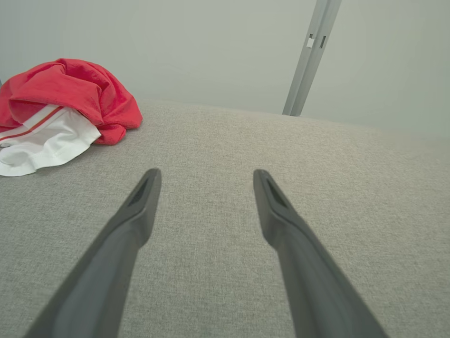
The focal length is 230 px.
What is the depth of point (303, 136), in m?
0.367
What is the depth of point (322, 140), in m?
0.368
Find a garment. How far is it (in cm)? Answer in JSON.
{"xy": [61, 95], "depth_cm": 23.2}
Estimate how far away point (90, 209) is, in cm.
21.1
